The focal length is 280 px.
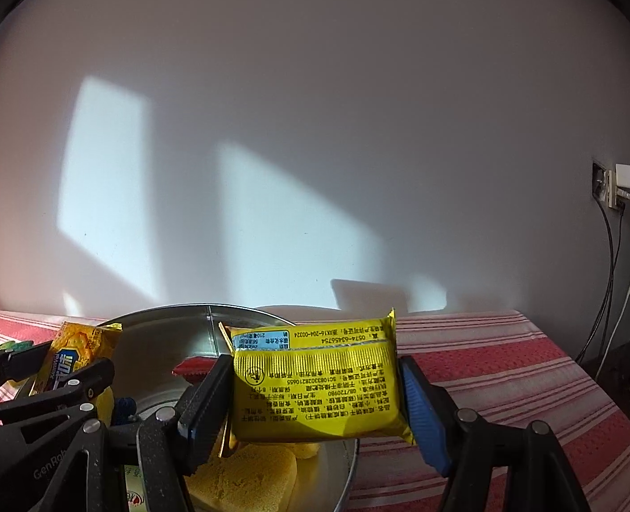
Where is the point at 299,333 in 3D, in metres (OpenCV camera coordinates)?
(-0.006, 0.032, 0.111)

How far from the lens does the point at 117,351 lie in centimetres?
21.5

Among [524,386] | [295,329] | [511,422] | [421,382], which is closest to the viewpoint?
[421,382]

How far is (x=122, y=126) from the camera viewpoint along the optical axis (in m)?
0.277

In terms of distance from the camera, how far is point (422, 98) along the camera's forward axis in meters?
0.286

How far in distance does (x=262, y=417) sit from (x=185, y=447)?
0.036 meters

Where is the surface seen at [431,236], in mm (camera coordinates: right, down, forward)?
(153, -28, 339)

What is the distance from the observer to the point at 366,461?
155 millimetres

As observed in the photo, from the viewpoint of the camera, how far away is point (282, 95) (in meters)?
0.283

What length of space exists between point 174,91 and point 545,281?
25.87 inches

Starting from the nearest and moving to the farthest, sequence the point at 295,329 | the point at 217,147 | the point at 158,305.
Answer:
1. the point at 295,329
2. the point at 217,147
3. the point at 158,305

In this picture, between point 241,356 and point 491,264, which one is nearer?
point 241,356

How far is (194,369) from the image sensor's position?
0.176 metres

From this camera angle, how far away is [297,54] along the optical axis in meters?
0.267

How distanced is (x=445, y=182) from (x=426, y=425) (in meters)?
0.320

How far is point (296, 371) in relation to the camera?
0.327ft

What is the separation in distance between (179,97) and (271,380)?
0.345 metres

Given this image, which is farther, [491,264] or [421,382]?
[491,264]

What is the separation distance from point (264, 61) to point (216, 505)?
1.352ft

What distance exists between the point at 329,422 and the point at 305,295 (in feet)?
0.882

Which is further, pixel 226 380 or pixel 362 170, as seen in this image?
pixel 362 170

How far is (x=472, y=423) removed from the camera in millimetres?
60

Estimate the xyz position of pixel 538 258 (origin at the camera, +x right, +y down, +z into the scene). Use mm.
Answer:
(384, -9, 356)
